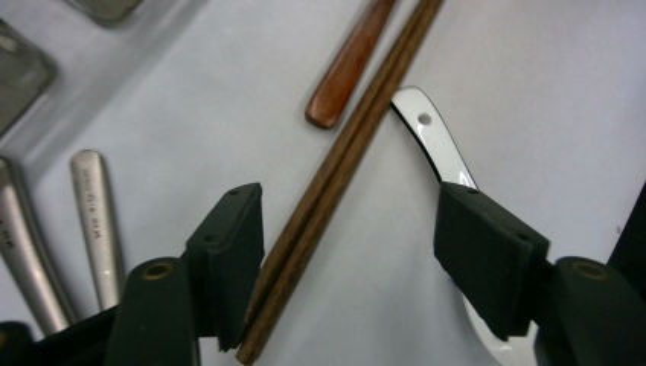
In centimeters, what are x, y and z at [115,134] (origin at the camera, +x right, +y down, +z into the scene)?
(-9.1, -2.1, 14.4)

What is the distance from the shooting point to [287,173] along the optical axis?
5.87 inches

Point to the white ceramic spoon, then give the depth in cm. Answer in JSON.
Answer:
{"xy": [434, 145], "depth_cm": 14.6}

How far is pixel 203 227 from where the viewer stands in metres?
0.074

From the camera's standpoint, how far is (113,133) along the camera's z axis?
0.473 ft

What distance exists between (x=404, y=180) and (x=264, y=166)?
65 mm

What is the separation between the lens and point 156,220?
0.141 meters

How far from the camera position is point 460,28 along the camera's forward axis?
0.170 metres

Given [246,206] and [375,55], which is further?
[375,55]

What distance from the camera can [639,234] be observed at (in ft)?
0.526

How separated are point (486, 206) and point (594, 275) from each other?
2.5 cm

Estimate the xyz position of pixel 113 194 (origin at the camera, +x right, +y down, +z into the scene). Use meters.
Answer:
(-0.090, 0.005, 0.141)

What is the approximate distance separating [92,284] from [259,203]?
0.093 metres

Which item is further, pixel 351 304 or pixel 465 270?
pixel 351 304

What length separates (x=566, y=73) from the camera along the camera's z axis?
172mm

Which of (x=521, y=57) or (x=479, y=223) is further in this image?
(x=521, y=57)

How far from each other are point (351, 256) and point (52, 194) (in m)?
0.129

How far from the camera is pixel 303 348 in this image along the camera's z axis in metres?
0.138
